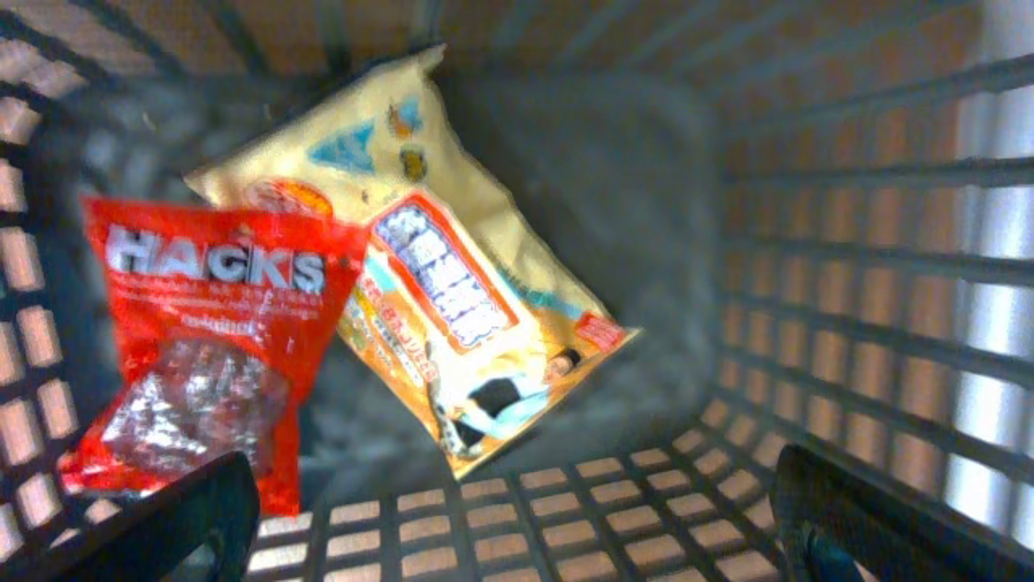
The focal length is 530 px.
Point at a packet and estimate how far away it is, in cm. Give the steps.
Pixel: (475, 325)
Edge pixels: (311, 111), (529, 426)
Apparent size = sqrt((529 - 311)^2 + (426 - 111)^2) = 383 px
Real size ≈ 18.9 cm
Distance = focal length * real size / apparent size = 530 * 18.9 / 383 = 26.2 cm
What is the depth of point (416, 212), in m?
0.25
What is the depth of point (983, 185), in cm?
18.1
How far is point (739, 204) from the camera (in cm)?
30.5
